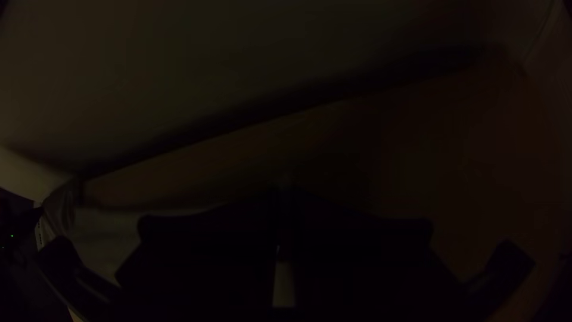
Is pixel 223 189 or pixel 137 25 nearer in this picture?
pixel 137 25

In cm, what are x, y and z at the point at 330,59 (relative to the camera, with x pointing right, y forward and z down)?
(4.0, 16.7, -6.6)

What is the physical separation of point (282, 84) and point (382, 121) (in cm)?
9.4

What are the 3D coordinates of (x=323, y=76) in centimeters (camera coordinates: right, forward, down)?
(3.5, 18.1, -5.5)

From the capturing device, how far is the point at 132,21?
0.289ft

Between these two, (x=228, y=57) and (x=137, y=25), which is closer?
(x=137, y=25)

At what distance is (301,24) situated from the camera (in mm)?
128

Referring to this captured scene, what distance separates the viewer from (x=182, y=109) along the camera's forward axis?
0.187 metres

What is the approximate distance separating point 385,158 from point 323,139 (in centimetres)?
4.8

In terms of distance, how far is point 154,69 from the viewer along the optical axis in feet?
0.433

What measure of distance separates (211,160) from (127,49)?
0.115 m

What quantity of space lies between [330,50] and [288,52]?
0.118 feet

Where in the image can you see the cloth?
(109,232)

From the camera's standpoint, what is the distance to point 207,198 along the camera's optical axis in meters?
0.156

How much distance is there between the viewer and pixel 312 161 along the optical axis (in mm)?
146

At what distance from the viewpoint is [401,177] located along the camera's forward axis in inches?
4.98

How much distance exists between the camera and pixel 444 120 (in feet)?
0.426

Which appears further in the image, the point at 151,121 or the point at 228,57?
the point at 151,121
